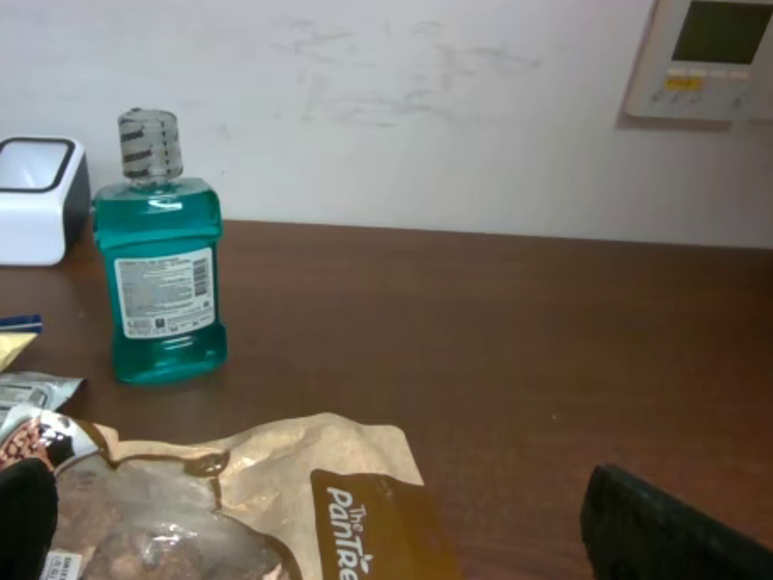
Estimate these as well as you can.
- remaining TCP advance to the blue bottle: 233 mm
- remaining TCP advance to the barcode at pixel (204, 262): 248 mm
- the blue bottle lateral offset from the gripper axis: Left by 93 mm
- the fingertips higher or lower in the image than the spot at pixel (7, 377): Lower
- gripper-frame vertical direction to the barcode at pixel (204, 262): Down
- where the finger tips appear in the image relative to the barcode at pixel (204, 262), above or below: Below
